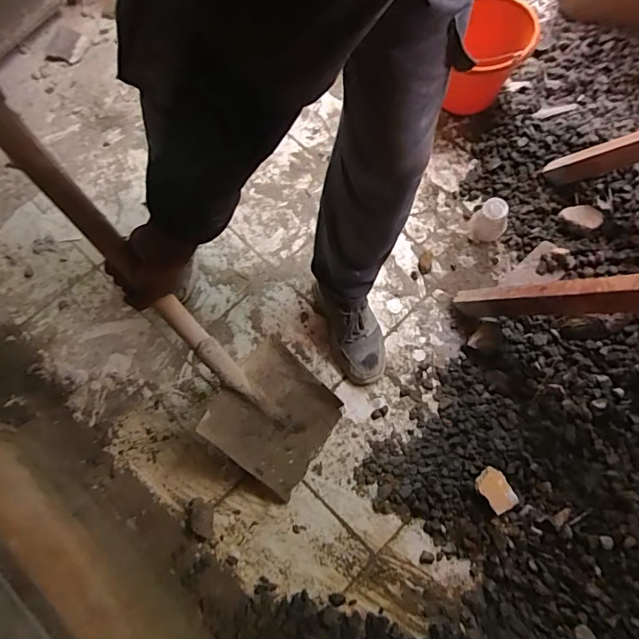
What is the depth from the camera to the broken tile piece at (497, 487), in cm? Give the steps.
Edges: (481, 471), (511, 509)
Physical span across the view ≈ 9.5 cm
Span in pixels = √((511 − 481)² + (509 − 471)²) = 48 px
Focal length ≈ 450 px
Depth = focal length × physical span ÷ span in pixels = 450 × 9.5 ÷ 48 = 89.1 cm
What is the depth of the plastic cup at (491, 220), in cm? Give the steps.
Edges: (489, 198), (489, 242)
Physical span across the view ≈ 10.6 cm
Span in pixels = 242 − 198 = 44 px
Depth = focal length × physical span ÷ span in pixels = 450 × 10.6 ÷ 44 = 108.4 cm
